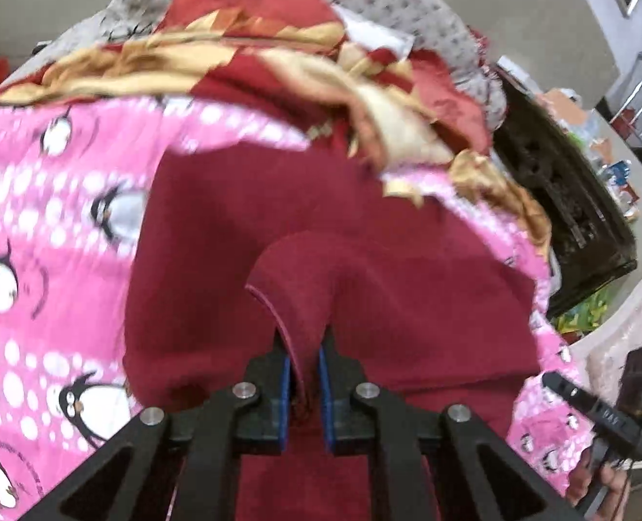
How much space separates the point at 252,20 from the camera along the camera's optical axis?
0.38 metres

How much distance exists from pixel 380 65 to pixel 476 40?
0.76 metres

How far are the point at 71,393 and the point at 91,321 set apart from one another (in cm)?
5.2

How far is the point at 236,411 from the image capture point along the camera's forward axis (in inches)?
2.75

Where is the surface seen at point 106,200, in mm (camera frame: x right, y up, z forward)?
(-156, 44, 173)

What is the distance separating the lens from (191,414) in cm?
7.1

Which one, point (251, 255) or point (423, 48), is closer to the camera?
point (251, 255)

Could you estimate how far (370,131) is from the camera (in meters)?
0.28

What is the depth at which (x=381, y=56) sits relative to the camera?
390 millimetres

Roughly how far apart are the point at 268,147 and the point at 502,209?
540 millimetres

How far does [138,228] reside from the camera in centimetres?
18.5

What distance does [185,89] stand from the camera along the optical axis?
22.0 cm

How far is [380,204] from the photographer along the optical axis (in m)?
0.26

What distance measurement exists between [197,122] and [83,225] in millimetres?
130

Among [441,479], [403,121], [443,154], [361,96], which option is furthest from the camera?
[443,154]

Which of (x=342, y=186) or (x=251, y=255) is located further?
(x=342, y=186)

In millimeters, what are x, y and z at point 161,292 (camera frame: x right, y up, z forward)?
(-98, -20, 164)

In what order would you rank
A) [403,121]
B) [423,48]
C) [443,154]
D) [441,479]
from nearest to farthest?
[441,479] → [403,121] → [443,154] → [423,48]

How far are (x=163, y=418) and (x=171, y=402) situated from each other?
9.9cm

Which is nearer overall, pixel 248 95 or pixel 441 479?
pixel 441 479

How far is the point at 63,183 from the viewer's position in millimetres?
158

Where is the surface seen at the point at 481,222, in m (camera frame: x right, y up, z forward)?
(0.221, 0.050, 0.364)

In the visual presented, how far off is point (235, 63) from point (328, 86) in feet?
0.34
